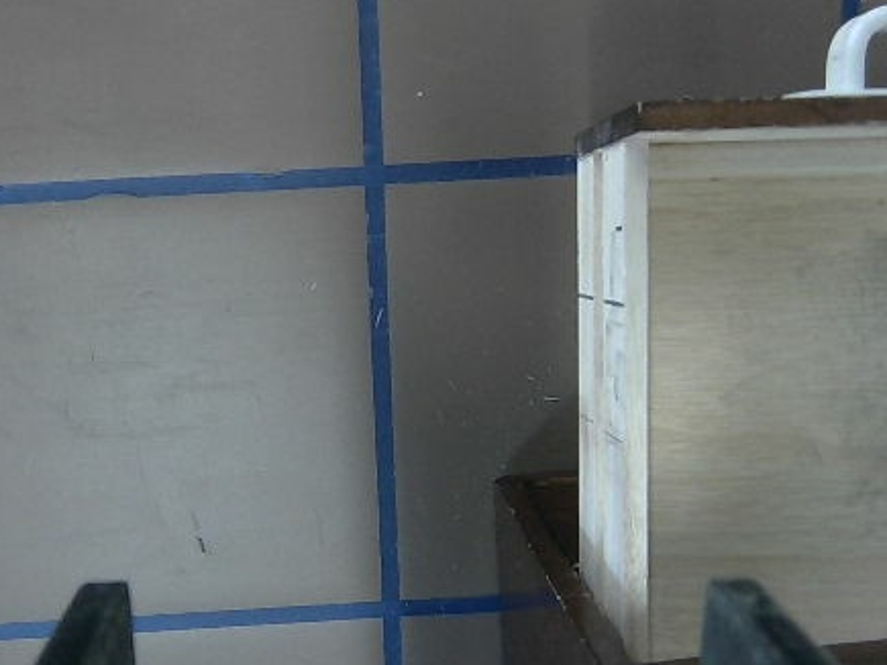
how far do the fingers have to go forward to get to the drawer at (781, 384)
Give it in millimetres.
roughly 225 millimeters
What direction, left or right, puts the gripper in line with the drawer at (781, 384)?
right
